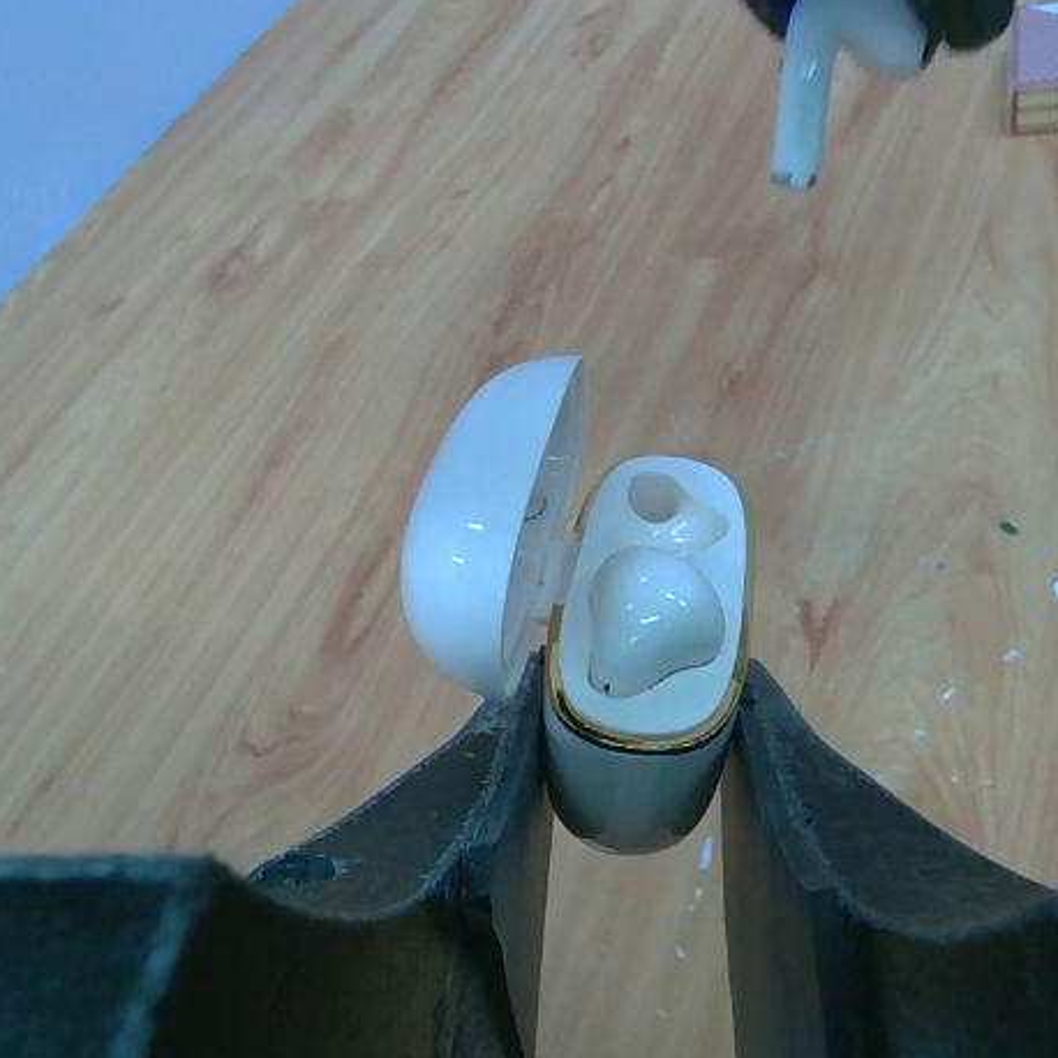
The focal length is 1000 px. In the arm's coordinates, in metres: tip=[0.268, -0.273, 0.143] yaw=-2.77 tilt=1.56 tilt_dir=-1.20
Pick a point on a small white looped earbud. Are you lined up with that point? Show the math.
Small white looped earbud: pixel (654, 599)
Spot straight below the gripper: (646, 673)
Gap right in the picture ≈ 0.013 m
Gap up in the picture ≈ -0.017 m (as if seen from straight overhead; perspective puts the point's pixel above the landing spot)
Picture right, in the arm's axes = (cos(yaw), sin(yaw)) = (cos(-2.77), sin(-2.77)) = (-0.932, -0.363)
Picture up, in the arm's axes = (-sin(yaw), cos(yaw)) = (0.363, -0.932)
Move = gap right · picture right + gap up · picture up = 0.013 · (-0.932, -0.363) + (-0.017) · (0.363, -0.932) = (-0.018, 0.011) m
Target = tip + move = (0.268, -0.273) + (-0.018, 0.011) = (0.250, -0.262) m
Length of the move = √((-0.018)² + 0.011²) = 0.021 m
Lined up (within 0.02 m)? 0.021 ≥ 0.02, so no
